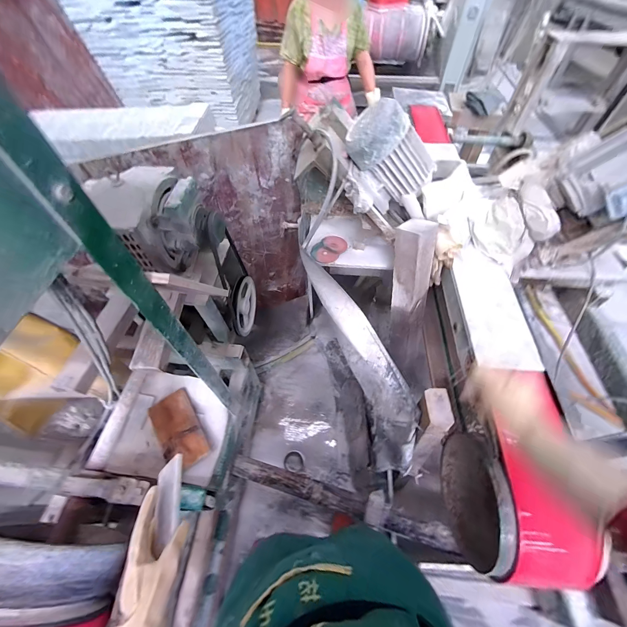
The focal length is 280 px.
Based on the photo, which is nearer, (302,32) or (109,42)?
(302,32)

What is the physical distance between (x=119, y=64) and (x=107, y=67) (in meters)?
0.075

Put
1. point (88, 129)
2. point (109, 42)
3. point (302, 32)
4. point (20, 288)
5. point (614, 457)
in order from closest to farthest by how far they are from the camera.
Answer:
1. point (20, 288)
2. point (614, 457)
3. point (88, 129)
4. point (302, 32)
5. point (109, 42)

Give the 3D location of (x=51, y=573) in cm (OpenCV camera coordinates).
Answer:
(-43.3, 43.0, 46.1)

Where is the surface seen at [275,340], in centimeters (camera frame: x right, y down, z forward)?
(-20.6, 14.7, 149.3)

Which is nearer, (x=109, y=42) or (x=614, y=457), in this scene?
(x=614, y=457)

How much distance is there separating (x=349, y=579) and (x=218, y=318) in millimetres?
702

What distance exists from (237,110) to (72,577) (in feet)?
8.964

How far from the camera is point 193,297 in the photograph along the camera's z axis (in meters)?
0.794

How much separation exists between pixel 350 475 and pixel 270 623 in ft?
3.026

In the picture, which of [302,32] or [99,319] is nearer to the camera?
[99,319]

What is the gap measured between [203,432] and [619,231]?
1275mm

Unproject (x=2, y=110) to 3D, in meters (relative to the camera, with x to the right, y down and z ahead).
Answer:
(-0.279, -0.182, 0.250)

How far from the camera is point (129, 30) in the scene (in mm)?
1703

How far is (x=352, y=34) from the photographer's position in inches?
48.31

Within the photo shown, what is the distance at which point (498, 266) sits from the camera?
0.788 meters

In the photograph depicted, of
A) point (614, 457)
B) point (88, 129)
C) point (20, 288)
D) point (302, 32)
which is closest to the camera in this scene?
point (20, 288)

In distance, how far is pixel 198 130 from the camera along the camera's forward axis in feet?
3.651

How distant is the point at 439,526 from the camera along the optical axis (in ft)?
2.532

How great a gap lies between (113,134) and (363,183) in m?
0.988

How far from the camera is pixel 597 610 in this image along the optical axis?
0.672m

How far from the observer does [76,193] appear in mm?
317

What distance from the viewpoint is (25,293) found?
281 mm
